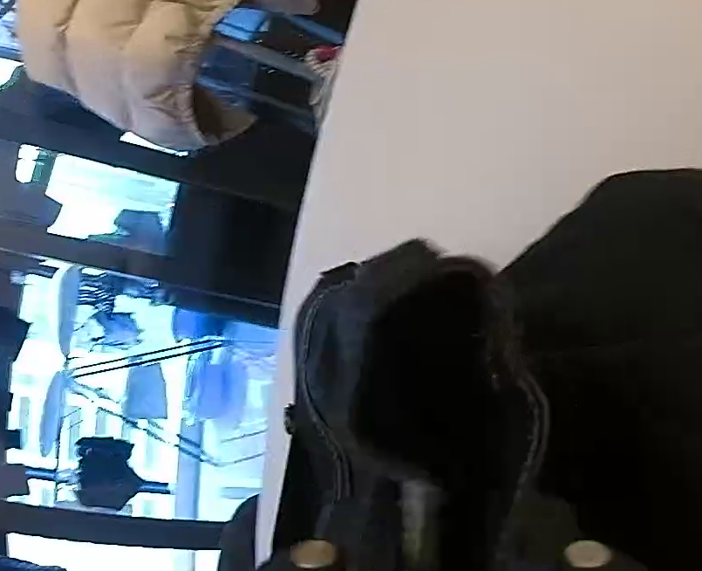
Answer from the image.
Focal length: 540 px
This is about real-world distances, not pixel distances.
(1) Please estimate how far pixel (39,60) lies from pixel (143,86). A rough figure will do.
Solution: 29 cm
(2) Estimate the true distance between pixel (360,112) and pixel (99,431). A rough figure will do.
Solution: 258 cm
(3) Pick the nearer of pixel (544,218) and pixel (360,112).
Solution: pixel (544,218)
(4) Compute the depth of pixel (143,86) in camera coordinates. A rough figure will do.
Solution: 95 cm
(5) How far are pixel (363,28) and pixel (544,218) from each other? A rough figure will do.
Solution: 35 cm
